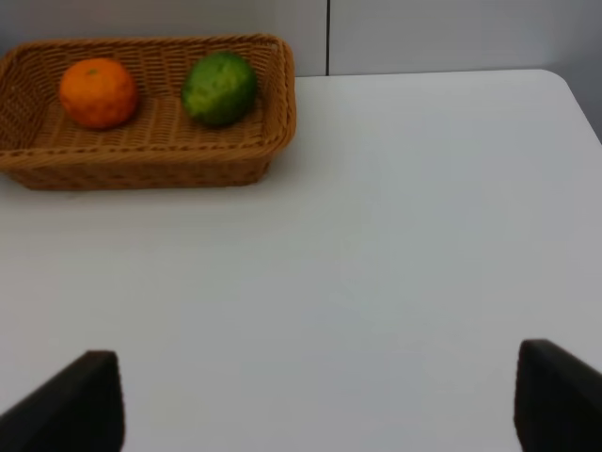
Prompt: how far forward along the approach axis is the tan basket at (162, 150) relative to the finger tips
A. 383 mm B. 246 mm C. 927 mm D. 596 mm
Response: A

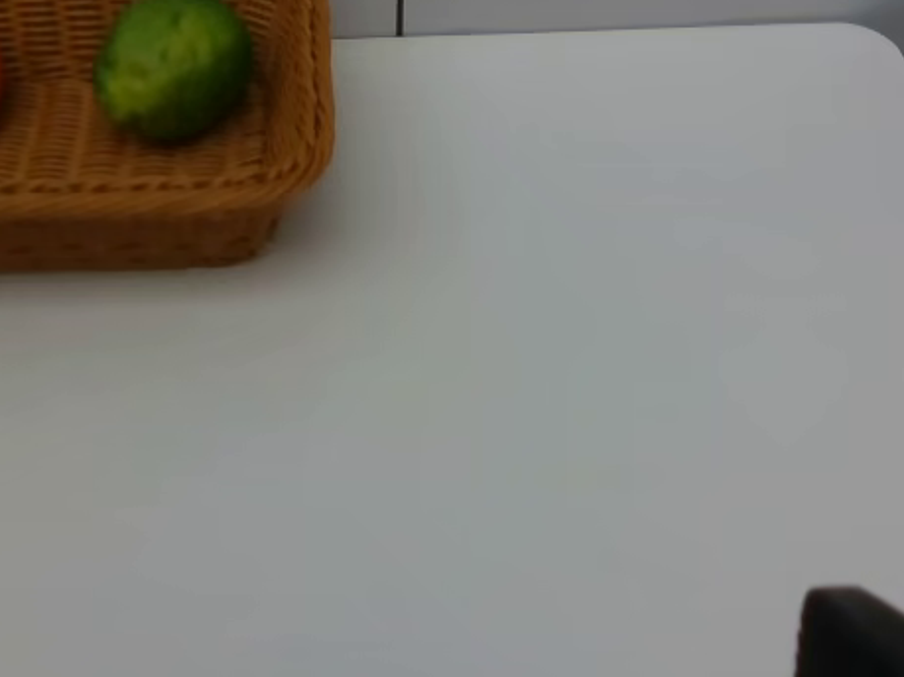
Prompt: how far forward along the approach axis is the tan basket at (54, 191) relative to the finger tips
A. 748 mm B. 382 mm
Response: B

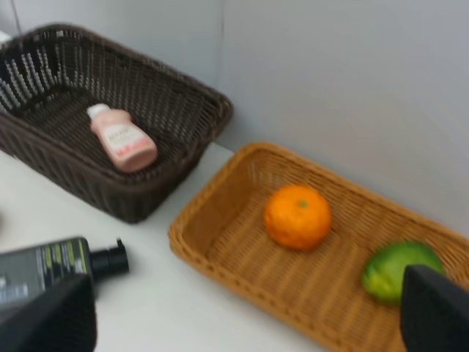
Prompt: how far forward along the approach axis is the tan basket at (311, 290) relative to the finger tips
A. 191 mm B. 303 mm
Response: B

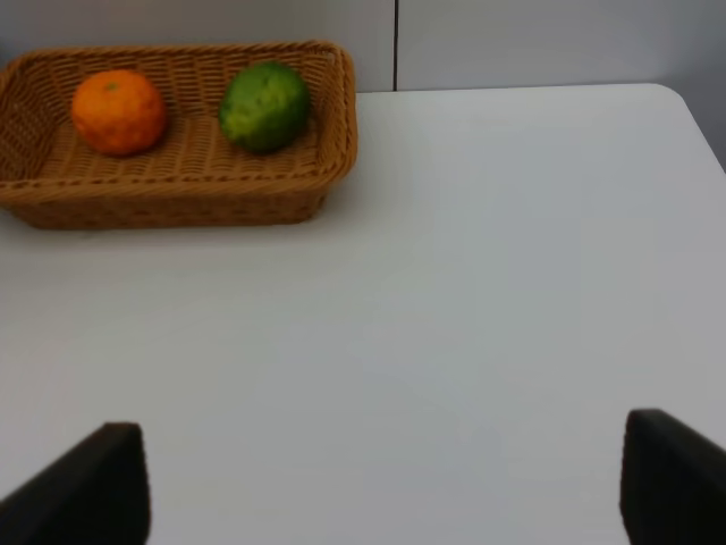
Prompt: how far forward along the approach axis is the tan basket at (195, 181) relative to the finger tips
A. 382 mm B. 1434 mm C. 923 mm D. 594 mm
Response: A

